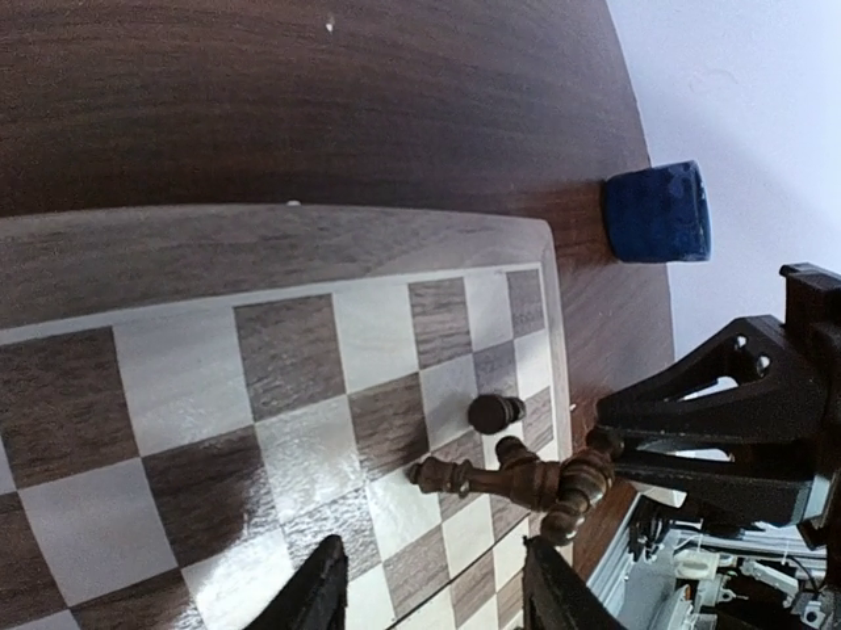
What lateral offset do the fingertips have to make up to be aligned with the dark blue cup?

7.0 inches right

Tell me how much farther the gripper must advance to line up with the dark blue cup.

10.8 inches

